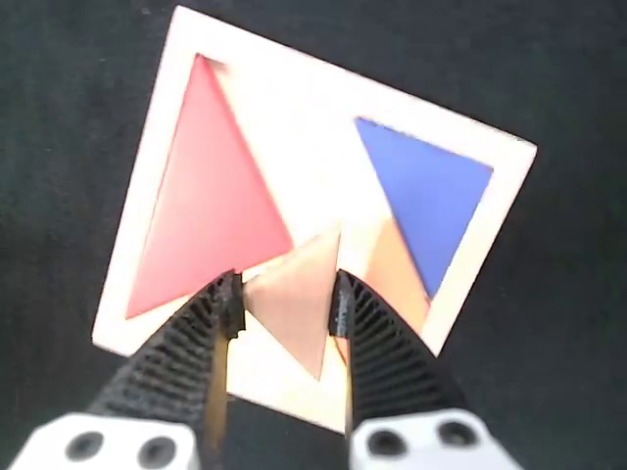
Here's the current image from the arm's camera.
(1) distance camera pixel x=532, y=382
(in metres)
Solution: It's roughly 0.173m from the lens.
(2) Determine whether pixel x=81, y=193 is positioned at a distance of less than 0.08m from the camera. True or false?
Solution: false
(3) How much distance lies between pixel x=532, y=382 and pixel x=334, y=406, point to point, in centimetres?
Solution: Best guess: 7.7cm.
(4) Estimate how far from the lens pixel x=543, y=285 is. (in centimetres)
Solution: Roughly 16.4cm.
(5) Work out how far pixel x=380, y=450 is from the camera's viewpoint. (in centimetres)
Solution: Depth: 7.5cm.
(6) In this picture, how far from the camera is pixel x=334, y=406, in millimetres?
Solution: It's roughly 178mm from the lens.
